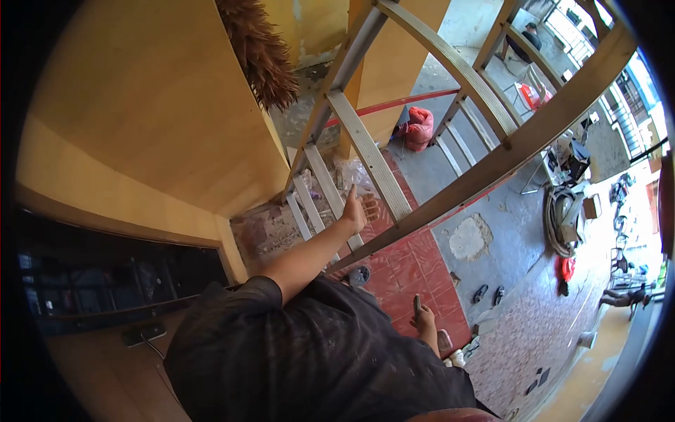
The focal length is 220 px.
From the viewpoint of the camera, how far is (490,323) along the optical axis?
138.7 cm

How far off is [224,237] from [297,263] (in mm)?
1164

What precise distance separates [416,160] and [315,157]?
120.8 centimetres

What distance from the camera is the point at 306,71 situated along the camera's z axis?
1.764 meters

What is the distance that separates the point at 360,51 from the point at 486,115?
0.341 metres

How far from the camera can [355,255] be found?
70.7 cm

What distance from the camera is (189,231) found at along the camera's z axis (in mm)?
869

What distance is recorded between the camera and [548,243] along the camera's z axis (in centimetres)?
156.9

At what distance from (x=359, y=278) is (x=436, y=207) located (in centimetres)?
113.0

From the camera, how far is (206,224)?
109.4 centimetres

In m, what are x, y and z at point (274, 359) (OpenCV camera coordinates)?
(-0.059, 0.128, 0.139)

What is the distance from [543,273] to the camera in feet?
5.150

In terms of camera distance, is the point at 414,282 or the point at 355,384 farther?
the point at 414,282

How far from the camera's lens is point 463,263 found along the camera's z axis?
4.998 ft

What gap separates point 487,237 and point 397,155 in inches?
43.26

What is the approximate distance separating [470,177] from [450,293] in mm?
1526

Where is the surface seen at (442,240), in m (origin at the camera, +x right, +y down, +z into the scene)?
(0.762, 0.273, 1.568)

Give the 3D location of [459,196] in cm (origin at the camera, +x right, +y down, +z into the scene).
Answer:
(17.0, -1.4, 29.1)

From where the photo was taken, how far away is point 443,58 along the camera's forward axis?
22.1 cm

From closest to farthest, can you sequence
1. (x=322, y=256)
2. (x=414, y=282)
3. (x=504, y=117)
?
(x=504, y=117) < (x=322, y=256) < (x=414, y=282)

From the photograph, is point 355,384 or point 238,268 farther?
point 238,268

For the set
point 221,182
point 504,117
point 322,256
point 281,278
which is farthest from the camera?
point 221,182

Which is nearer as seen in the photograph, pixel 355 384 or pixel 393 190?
pixel 355 384
